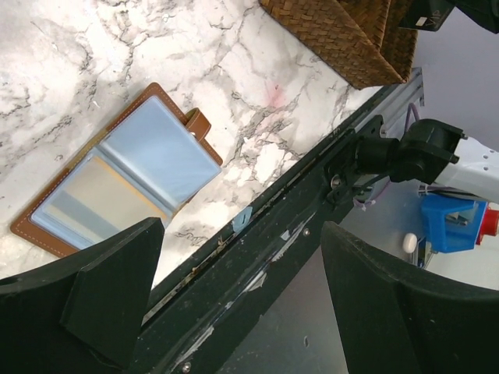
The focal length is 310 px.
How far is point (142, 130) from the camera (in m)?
0.251
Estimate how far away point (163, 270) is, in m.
0.307
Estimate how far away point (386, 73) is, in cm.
43.3
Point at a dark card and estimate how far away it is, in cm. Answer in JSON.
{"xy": [426, 15], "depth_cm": 35.4}
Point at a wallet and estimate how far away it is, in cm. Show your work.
Location: (139, 171)
Edges: (56, 255), (200, 111)
Size in pixels = √((200 − 56)² + (255 − 111)²) = 204 px
Real size ≈ 16.7 cm
Distance from the camera = focal length × real size / size in pixels = 310 × 16.7 / 204 = 25.4 cm
